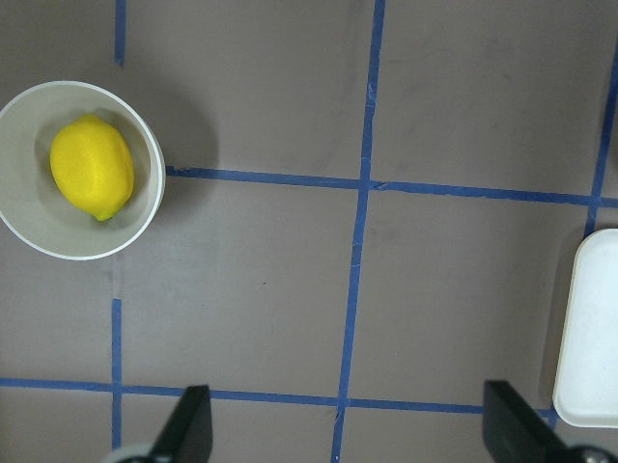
**Question:** Looking at this wrist-camera photo, should the end effector go up or down to be pointed right at the bowl located at (29, 207)?
**Answer:** Up

**Question:** Please estimate how far the bowl located at (29, 207) lies ahead of the gripper tips along its pointing axis.
**Answer:** 0.255 metres

**Question:** With respect to the gripper, is the bowl located at (29, 207) located on the left or on the right?
**Answer:** Left

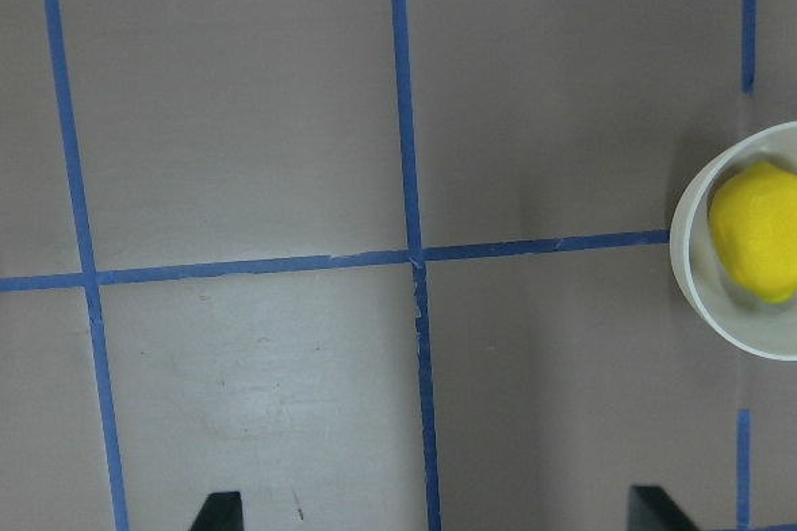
**Question:** Looking at this wrist-camera photo, should the end effector go up or down to be pointed right at the lemon located at (762, 227)?
**Answer:** Up

**Question:** Please estimate how far the lemon located at (762, 227) lies ahead of the gripper tips along its pointing axis.
**Answer:** 0.252 metres

**Question:** With respect to the gripper, is the lemon located at (762, 227) located on the left or on the right?
**Answer:** Right

